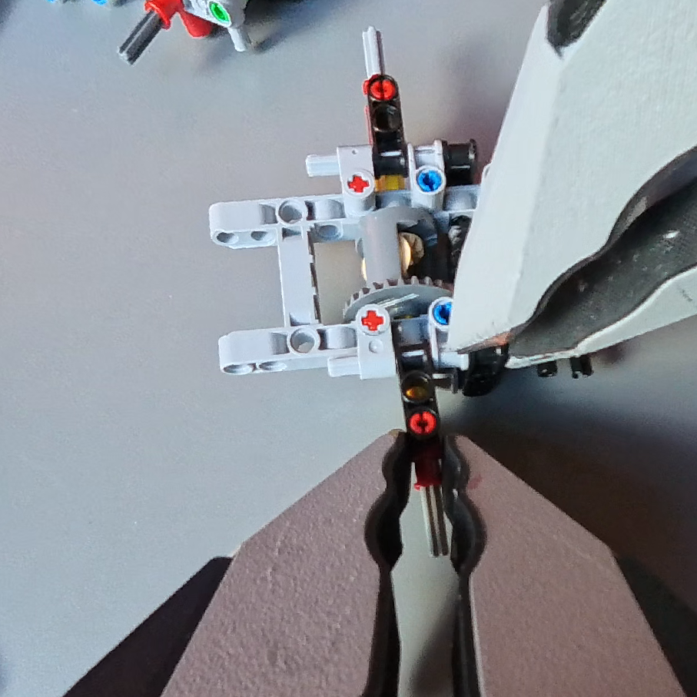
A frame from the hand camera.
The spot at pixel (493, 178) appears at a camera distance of 104 mm.
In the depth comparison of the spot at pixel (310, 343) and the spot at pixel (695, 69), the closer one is the spot at pixel (695, 69).
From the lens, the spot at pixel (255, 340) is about 149 mm away.
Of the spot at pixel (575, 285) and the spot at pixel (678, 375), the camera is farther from the spot at pixel (678, 375).
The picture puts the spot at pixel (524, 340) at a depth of 133 mm.
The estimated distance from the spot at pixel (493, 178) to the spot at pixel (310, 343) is 63 mm.
